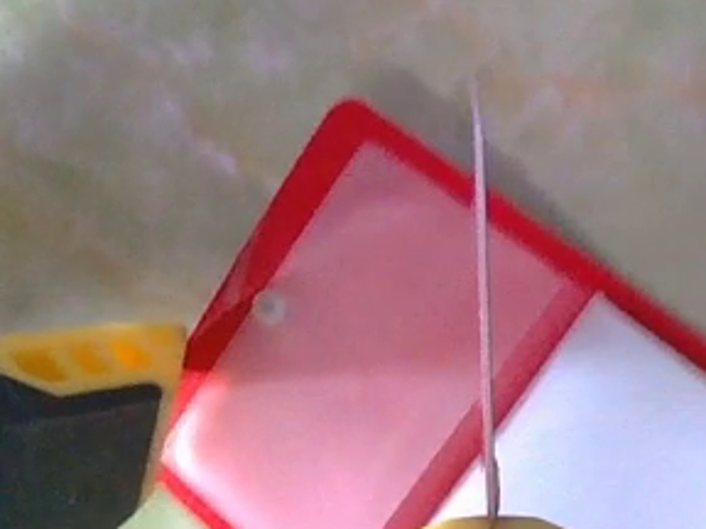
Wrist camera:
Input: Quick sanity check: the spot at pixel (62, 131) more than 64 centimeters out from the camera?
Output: No
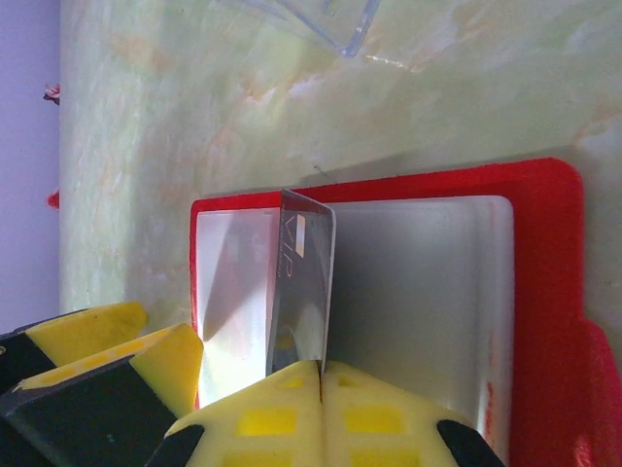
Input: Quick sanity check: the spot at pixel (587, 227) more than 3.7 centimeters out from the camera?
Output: Yes
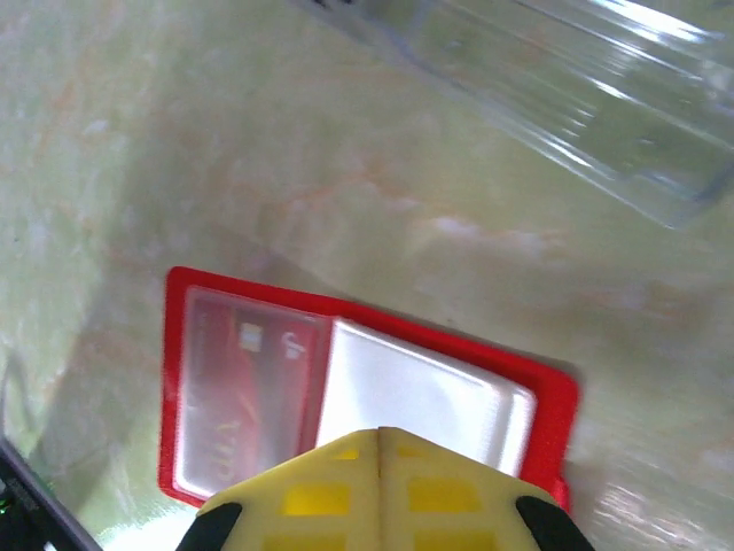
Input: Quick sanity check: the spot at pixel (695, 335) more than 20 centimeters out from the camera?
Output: No
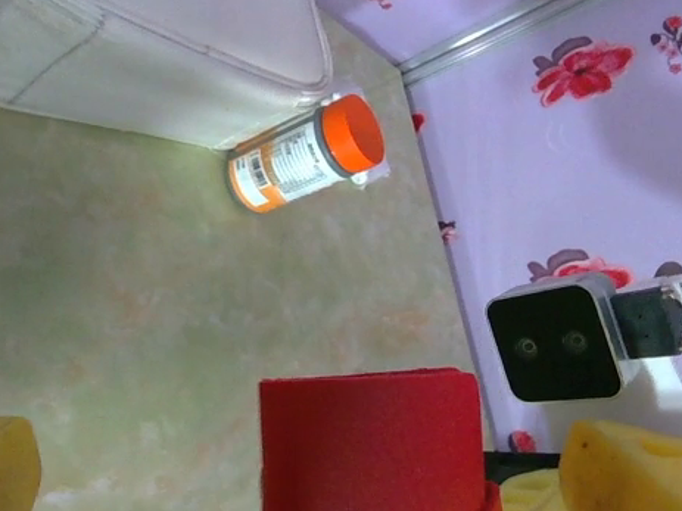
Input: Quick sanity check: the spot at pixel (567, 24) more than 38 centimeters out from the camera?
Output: Yes
